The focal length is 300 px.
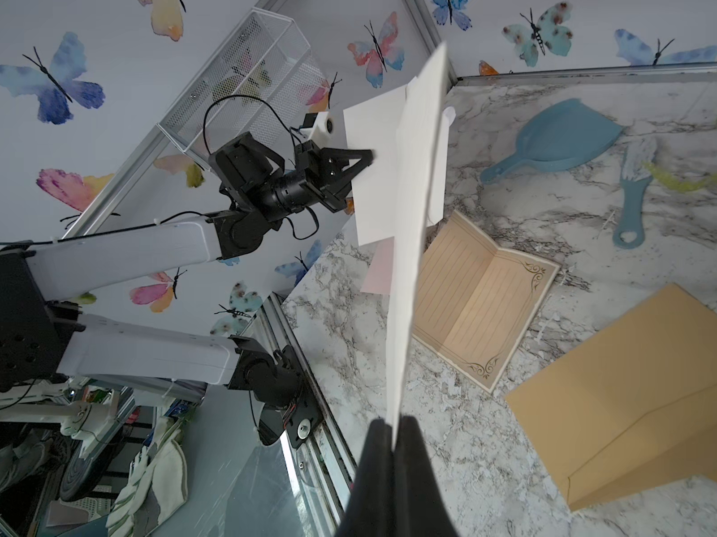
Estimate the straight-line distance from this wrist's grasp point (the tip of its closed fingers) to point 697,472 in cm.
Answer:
33.3

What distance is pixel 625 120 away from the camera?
41.8 centimetres

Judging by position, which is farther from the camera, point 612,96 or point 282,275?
point 282,275

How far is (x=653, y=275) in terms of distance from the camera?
31.3 centimetres

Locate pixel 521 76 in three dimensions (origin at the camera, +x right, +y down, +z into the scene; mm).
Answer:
(358, -391, 623)

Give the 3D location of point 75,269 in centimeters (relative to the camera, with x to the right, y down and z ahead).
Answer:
(-29.4, 0.0, 34.3)

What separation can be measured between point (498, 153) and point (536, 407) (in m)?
0.43

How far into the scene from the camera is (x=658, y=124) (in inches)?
15.19

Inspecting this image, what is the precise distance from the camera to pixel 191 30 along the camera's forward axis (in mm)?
583

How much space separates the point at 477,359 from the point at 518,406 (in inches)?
2.88

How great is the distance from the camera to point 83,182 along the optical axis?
59.2 centimetres

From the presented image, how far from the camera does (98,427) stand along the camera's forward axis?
1123 millimetres

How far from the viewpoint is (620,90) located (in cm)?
44.8

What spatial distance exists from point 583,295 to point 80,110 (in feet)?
2.75

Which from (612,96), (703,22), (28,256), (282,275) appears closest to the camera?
(28,256)

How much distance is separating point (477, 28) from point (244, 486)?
986mm

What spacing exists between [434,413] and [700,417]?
26.5 cm

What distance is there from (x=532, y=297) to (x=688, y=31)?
413mm

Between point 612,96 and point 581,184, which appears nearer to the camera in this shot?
point 581,184

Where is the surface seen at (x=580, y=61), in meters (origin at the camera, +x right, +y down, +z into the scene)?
(0.412, -0.359, 0.520)

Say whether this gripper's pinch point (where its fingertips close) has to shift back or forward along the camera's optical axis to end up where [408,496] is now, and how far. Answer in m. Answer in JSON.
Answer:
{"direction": "back", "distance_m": 0.029}

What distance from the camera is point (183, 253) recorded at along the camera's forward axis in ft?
1.30

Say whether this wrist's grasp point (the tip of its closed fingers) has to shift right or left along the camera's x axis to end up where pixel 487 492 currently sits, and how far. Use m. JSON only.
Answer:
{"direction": "right", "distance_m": 0.136}

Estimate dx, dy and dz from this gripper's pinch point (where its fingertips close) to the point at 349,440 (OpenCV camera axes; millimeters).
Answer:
(-21, 200, 379)

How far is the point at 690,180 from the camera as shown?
0.33m

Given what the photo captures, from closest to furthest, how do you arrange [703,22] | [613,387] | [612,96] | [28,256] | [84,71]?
1. [613,387]
2. [28,256]
3. [703,22]
4. [612,96]
5. [84,71]
